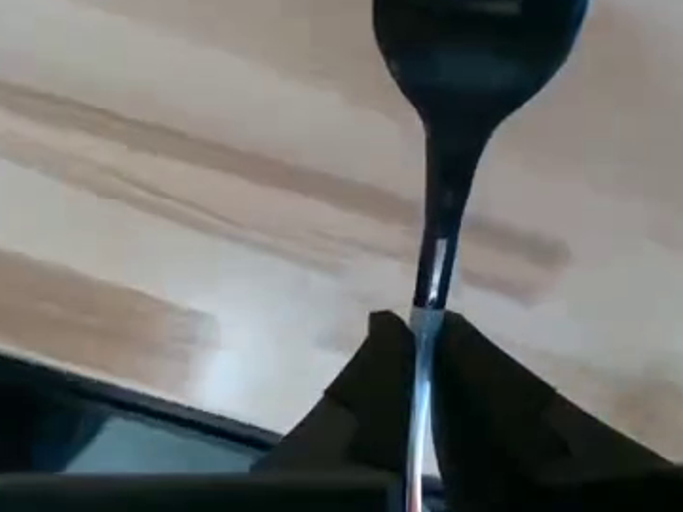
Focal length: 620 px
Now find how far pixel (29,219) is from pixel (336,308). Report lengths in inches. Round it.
Around 4 inches.
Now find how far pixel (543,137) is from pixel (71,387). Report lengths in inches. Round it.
Around 8 inches.
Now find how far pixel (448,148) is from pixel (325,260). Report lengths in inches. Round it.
Around 4 inches.
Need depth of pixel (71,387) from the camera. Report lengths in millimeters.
247 millimeters from the camera.
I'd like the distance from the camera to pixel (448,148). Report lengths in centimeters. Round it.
Close to 9 centimeters.
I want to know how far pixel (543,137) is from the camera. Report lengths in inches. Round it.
About 6 inches.
